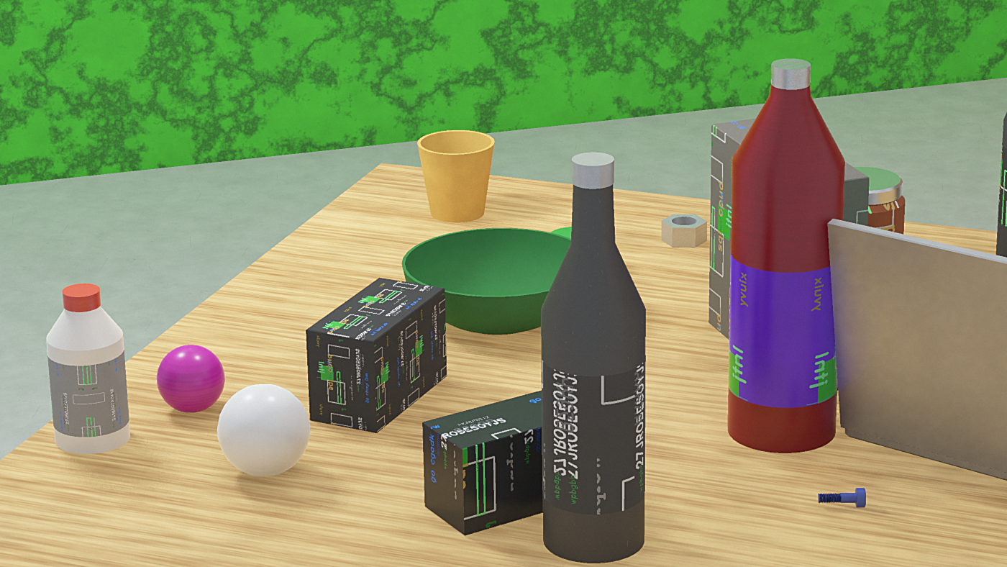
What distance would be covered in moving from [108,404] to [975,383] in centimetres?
68.8

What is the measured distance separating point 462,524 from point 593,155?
1.012 feet

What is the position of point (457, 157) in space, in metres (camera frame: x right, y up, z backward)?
(-0.045, 0.123, -2.591)

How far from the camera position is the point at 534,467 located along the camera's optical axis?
2.006 m

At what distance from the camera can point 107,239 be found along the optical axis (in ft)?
16.061

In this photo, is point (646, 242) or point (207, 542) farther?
point (646, 242)

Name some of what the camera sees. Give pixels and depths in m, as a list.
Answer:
- cup (456,173): 2.600 m
- bottle (784,272): 2.061 m

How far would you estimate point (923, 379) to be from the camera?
2067 mm

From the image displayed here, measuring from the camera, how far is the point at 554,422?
1919mm

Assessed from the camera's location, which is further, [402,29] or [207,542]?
[402,29]

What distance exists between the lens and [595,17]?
5.424 meters

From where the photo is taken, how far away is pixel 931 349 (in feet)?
6.718

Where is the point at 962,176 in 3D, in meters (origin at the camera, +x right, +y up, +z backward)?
(0.893, 0.208, -5.151)

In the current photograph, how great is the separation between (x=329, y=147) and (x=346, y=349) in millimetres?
3232

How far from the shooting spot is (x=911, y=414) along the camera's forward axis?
2.091 m

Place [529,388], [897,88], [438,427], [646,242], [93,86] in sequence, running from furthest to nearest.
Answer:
[897,88]
[93,86]
[646,242]
[529,388]
[438,427]

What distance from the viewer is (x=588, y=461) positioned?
1.916 meters

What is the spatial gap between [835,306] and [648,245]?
0.491 meters
